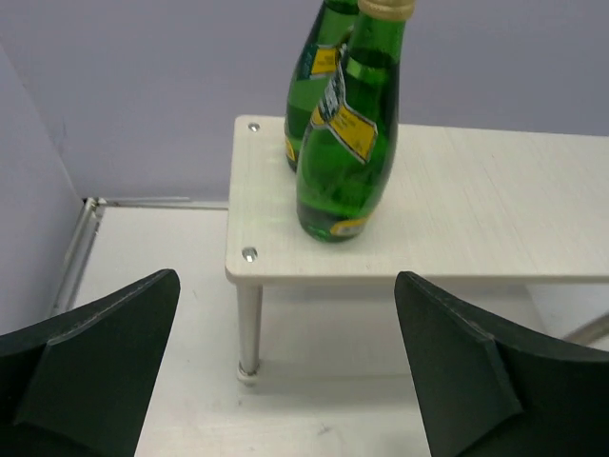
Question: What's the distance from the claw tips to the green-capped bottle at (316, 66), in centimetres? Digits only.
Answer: 17.0

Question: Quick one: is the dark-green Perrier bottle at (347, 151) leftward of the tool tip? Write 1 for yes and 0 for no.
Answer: 0

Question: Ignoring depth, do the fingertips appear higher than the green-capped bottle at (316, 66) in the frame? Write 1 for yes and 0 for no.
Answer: 0

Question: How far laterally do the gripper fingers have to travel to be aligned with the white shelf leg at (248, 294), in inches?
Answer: 1.6 left

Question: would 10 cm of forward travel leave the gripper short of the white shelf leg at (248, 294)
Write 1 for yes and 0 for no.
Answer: 0

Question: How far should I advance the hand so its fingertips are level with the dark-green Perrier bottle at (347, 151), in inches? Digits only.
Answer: 4.1

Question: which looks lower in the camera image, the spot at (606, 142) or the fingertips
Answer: the fingertips

